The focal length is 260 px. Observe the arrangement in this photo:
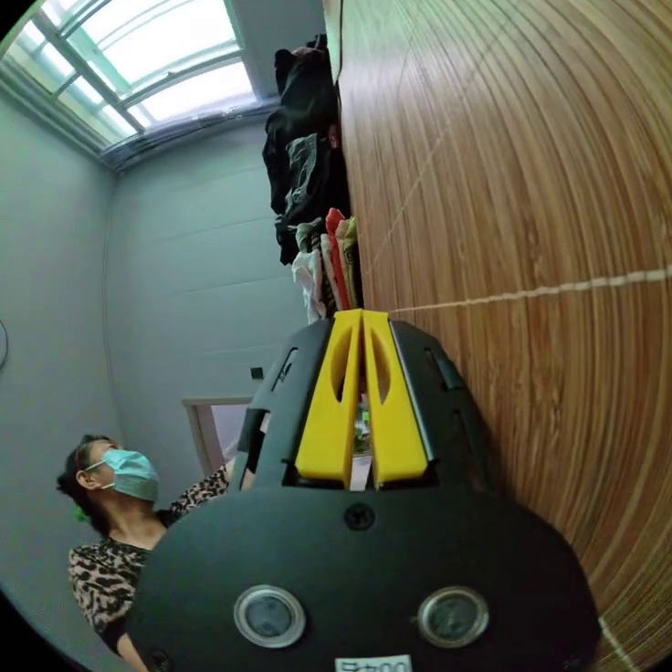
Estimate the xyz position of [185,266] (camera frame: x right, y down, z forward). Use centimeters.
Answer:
(-154.0, -68.4, 230.7)

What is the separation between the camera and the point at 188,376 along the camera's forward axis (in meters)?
2.41

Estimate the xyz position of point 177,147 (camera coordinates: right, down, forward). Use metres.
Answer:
(-1.935, -2.141, 2.184)

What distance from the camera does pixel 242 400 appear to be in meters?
2.43

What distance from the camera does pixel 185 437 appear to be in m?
2.49

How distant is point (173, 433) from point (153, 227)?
225.7 centimetres

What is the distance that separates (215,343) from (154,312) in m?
0.81

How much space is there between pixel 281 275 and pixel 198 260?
2.926 ft

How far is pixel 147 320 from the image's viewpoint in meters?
2.36

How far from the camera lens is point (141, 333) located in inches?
93.54

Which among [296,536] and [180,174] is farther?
[180,174]

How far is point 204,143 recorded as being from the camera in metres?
2.19

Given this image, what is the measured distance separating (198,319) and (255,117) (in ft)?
7.20

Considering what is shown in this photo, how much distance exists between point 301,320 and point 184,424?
69.09 inches

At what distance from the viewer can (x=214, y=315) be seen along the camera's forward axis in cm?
235.0

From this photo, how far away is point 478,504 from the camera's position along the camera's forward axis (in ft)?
0.14

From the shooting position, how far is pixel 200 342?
2.37 metres

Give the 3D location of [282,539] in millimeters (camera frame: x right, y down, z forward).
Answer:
(-12, 42, 43)

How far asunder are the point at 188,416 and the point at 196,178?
2.53 meters

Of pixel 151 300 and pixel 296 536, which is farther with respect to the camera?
pixel 151 300
